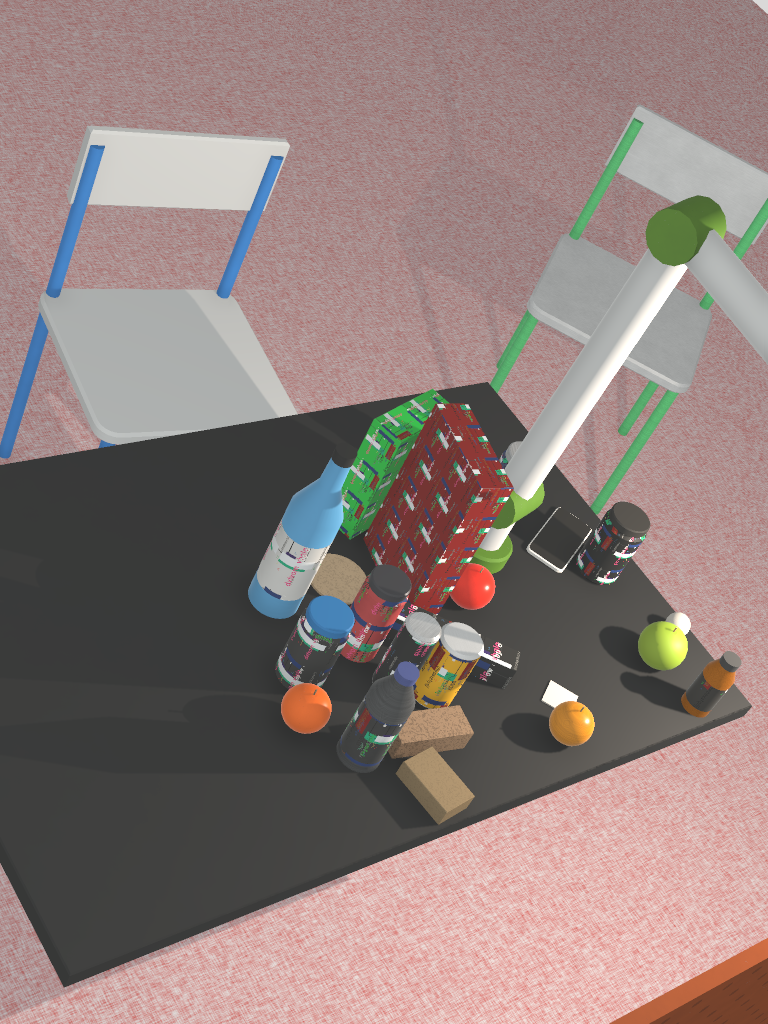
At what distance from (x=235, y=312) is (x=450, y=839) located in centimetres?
117.6

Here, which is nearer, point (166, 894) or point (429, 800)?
point (166, 894)

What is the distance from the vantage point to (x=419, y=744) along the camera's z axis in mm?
2168

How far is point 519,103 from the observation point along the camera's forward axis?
18.321ft

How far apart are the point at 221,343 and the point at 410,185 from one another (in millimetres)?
1808

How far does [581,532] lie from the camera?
264.7 centimetres

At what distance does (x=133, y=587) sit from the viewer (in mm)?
2210

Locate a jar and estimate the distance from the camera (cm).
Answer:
(613, 543), 251.8 cm

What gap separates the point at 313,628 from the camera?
2105 mm

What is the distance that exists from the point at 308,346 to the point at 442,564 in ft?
6.506

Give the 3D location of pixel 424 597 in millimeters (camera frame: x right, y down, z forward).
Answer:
(59, 124, 2325)

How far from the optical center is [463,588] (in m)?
2.386

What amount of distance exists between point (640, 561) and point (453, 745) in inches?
76.71

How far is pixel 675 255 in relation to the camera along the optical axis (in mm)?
2077

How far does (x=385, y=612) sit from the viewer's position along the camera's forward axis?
218.9 cm

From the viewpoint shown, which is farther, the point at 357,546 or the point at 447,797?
the point at 357,546

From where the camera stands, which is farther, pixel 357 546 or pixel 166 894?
pixel 357 546

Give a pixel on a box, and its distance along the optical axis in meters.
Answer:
[440,505], 2.260 meters

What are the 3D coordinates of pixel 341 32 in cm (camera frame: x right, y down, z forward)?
(-14.4, -162.7, 545.6)
